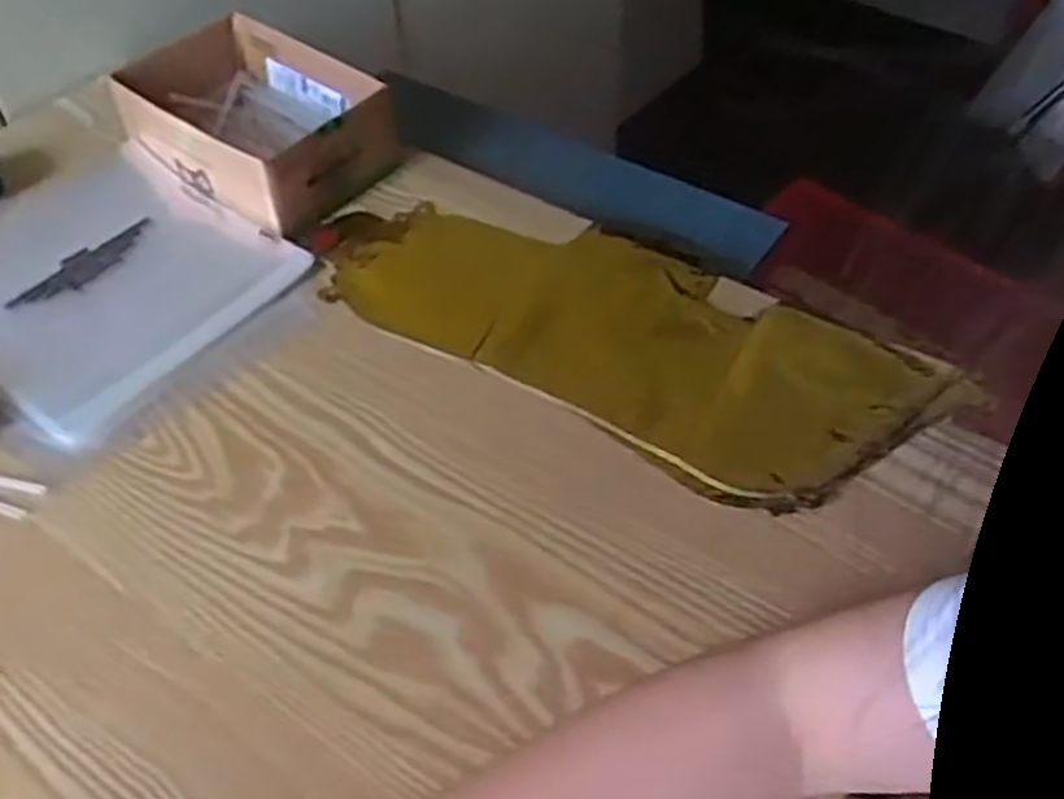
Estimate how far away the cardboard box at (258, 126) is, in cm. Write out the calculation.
Edges: (148, 53), (371, 186)
Actual size ~ 20.3 cm
Apparent size = sqrt((371 - 148)**2 + (186 - 53)**2) = 260 px
Focal length ~ 990 px
Depth = focal length * actual size / apparent size = 990 * 20.3 / 260 = 77.3 cm
